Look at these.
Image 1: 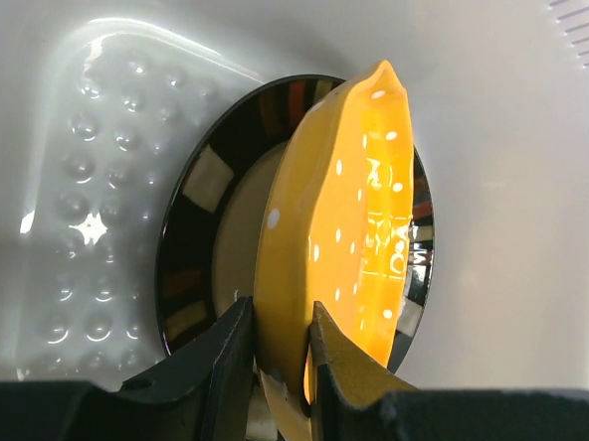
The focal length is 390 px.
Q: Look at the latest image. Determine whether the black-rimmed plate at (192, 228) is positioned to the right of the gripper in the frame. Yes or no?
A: No
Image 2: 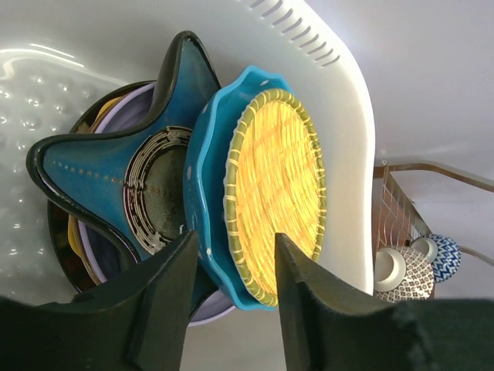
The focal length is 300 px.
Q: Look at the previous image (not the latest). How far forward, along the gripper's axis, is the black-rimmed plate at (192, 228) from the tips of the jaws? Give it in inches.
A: 1.8 inches
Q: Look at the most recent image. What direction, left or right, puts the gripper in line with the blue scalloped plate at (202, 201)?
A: Left
